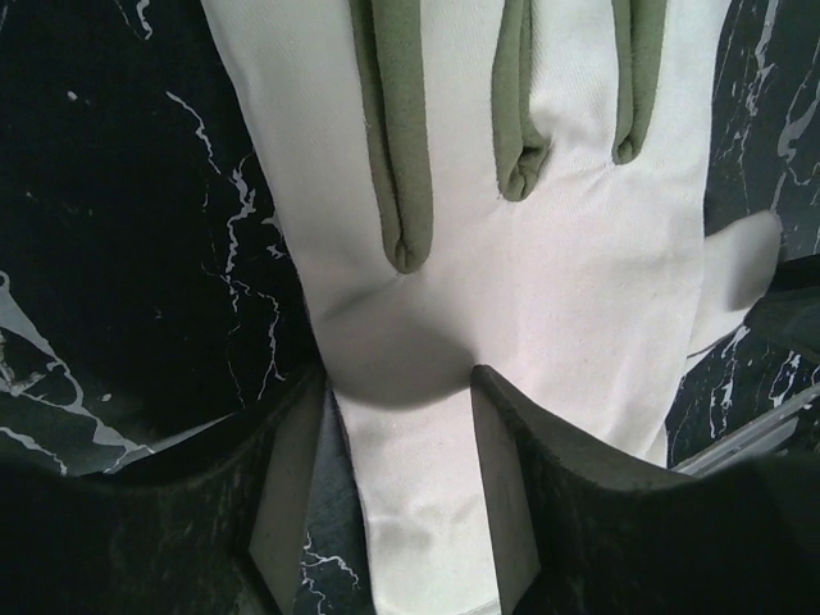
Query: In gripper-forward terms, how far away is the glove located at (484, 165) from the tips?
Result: Around 29 millimeters.
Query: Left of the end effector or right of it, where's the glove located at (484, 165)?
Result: Right.
